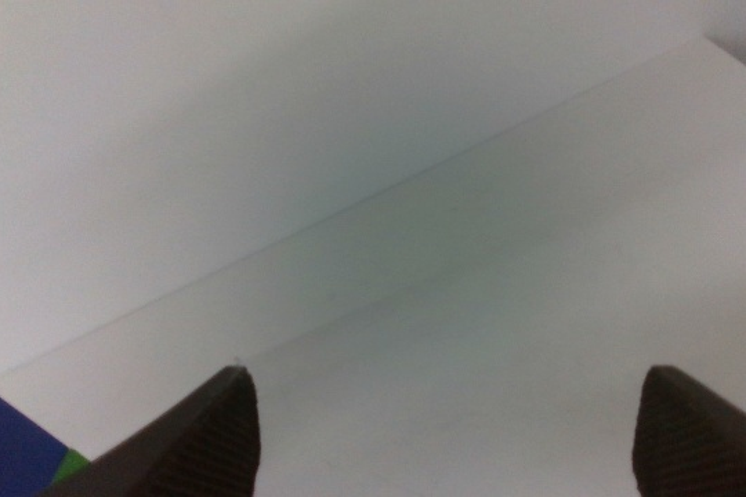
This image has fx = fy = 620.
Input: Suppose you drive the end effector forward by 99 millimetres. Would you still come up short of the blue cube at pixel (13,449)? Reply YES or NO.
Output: YES
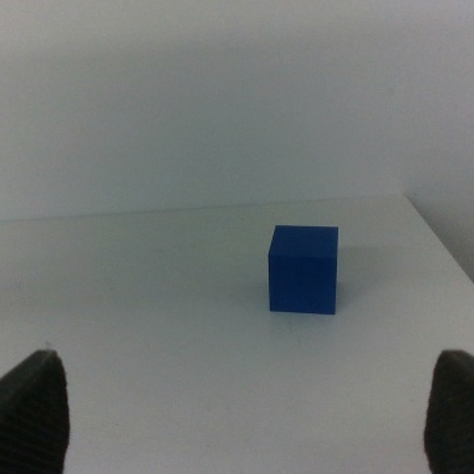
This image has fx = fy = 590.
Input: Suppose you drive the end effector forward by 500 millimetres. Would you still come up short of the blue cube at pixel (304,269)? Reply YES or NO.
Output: NO
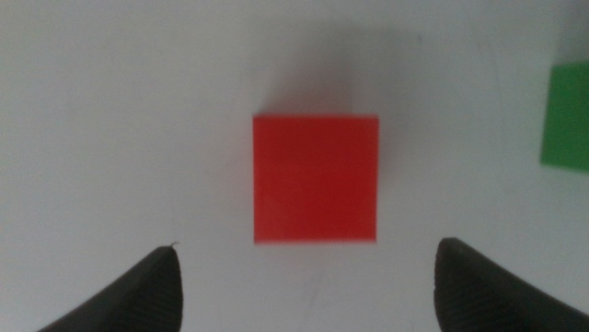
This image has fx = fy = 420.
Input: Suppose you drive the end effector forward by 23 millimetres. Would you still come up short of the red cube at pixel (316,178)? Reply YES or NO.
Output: YES
